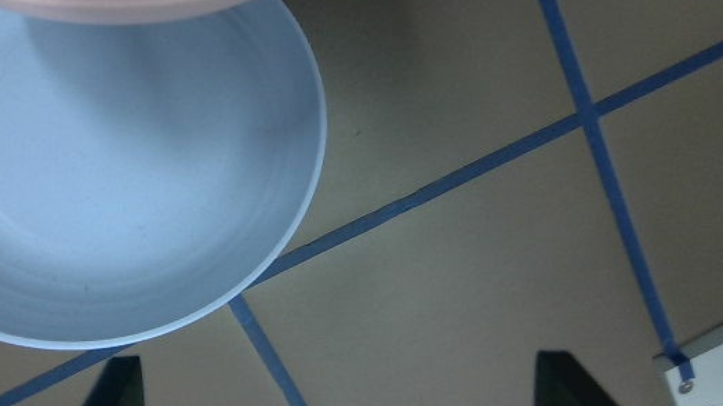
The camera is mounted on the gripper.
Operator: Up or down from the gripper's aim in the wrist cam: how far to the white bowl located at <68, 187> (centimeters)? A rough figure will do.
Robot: You need 2 centimeters up.
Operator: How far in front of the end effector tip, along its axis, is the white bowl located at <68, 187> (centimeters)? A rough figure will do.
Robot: About 13 centimeters.
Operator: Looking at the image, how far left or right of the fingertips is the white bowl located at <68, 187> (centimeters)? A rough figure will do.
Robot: Around 11 centimeters left.
